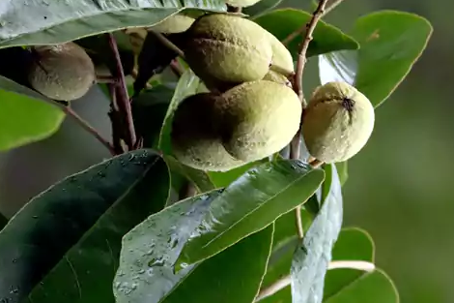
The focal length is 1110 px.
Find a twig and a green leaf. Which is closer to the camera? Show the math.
Twig: pixel (329, 267), depth ≈ 33.7 cm
Green leaf: pixel (251, 205), depth ≈ 25.8 cm
Depths: 25.8 < 33.7
Closer: green leaf
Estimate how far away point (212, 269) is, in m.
0.271
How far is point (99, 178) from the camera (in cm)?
27.7
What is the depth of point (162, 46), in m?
0.303
